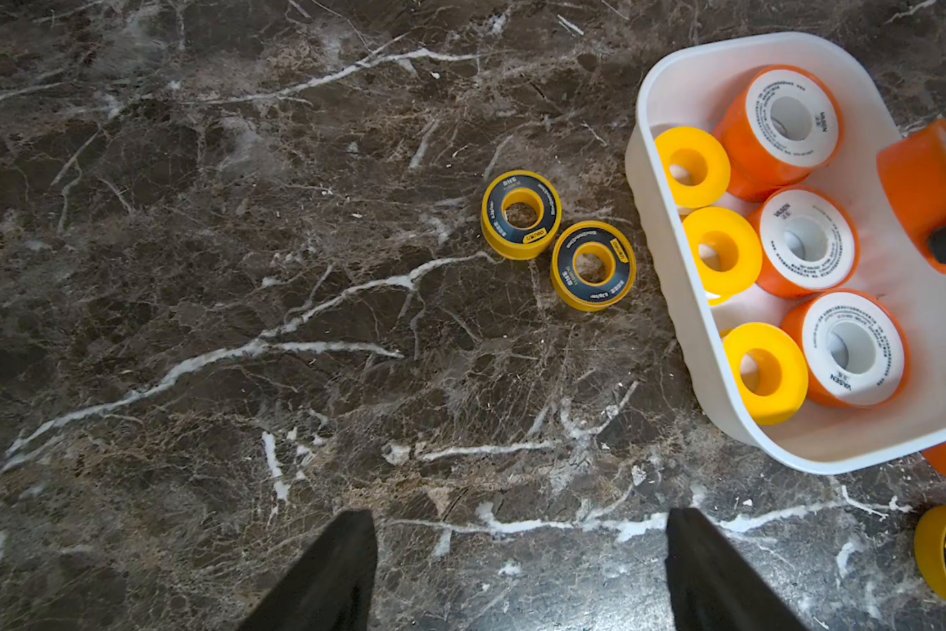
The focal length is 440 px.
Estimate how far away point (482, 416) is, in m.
0.277
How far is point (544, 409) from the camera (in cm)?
28.1
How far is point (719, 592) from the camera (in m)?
0.071
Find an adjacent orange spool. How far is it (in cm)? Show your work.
Location: (779, 129)
Edge pixels: (727, 152), (832, 98)
Apparent size = sqrt((832 - 727)^2 + (152 - 98)^2) = 118 px
Physical size ≈ 7.8 cm
Depth = focal length * physical size / apparent size = 440 * 7.8 / 118 = 29.1 cm
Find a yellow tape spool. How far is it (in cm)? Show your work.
Location: (520, 243)
Edge pixels: (521, 170), (521, 260)
Apparent size = 260 - 170 = 90 px
Physical size ≈ 5.9 cm
Depth = focal length * physical size / apparent size = 440 * 5.9 / 90 = 28.8 cm
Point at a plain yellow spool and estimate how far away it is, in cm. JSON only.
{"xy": [763, 343], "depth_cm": 27.4}
